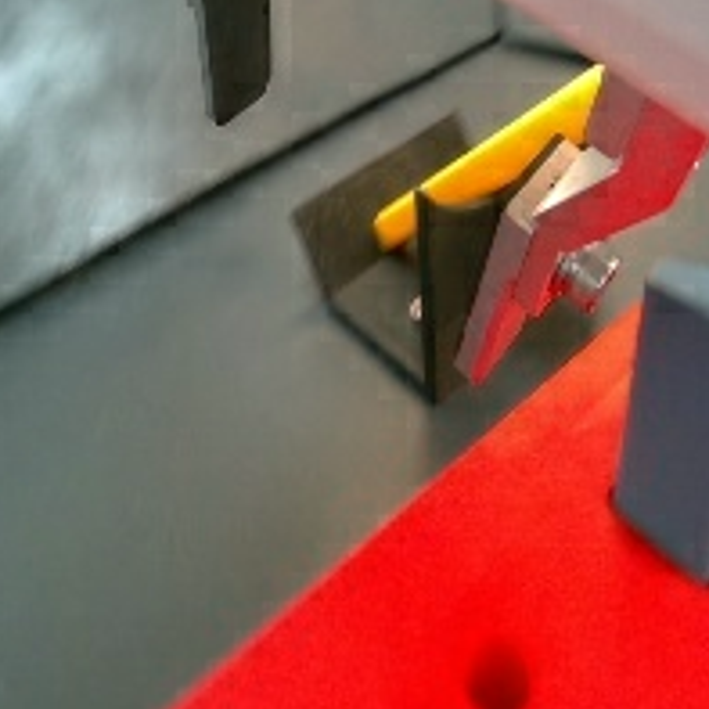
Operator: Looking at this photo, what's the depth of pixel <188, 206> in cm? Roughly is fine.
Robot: 39cm.
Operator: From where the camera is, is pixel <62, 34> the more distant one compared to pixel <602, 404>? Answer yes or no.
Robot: Yes.
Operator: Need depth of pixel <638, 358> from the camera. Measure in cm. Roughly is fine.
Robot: 12cm.
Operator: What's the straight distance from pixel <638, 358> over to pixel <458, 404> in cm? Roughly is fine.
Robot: 12cm.
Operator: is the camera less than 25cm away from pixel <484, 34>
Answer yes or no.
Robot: No.
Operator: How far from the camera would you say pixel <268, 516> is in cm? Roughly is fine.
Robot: 22cm.
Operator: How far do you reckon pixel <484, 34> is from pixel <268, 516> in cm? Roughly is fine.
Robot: 42cm.
